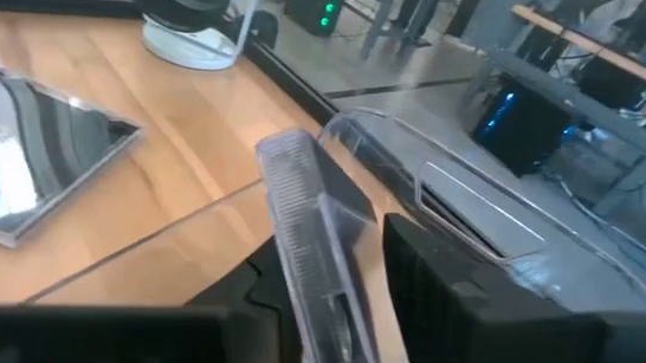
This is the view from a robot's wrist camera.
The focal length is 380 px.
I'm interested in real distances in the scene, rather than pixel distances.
Input: What distance is there between the point at (x=576, y=77) and the point at (x=107, y=225)? Roughly is fine. Use a full sentence.
Output: The distance separating the point at (x=576, y=77) and the point at (x=107, y=225) is roughly 3.3m.
Input: What's the depth of the point at (x=576, y=77) in this frame? Roughly is fine. Use a full sentence.
Output: The estimated depth of the point at (x=576, y=77) from the camera is 2.8m.
Input: Which is further into the scene, the point at (x=581, y=72) or the point at (x=295, y=99)? Use a full sentence.
Output: Of the two, the point at (x=581, y=72) and the point at (x=295, y=99), the farther is the point at (x=581, y=72).
Input: Tell me how far into the scene the point at (x=107, y=225) sits, measured from the camera. Roughly is fine. Use a full sentence.
Output: In camera coordinates, the point at (x=107, y=225) has a depth of 0.2m.
